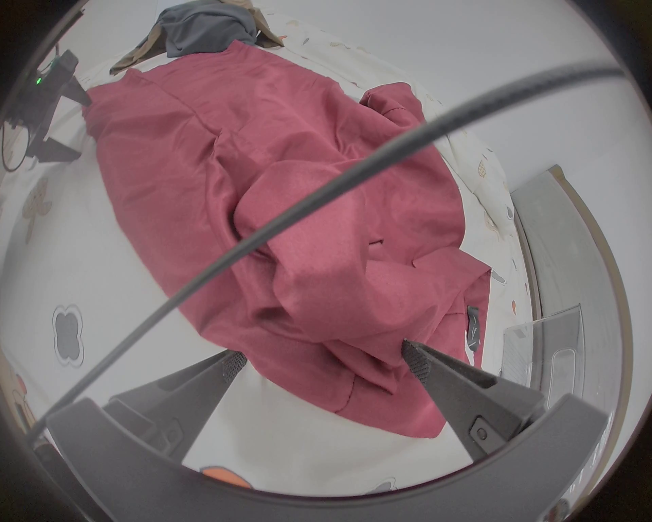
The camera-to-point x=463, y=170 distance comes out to 33.3 cm.
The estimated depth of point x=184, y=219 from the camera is 8.9 cm.
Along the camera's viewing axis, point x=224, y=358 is 7.1 cm out.
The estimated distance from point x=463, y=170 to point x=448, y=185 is 28.4 cm.
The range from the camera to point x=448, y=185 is 17.1 cm.
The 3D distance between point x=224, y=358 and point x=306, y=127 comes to 20.0 cm.
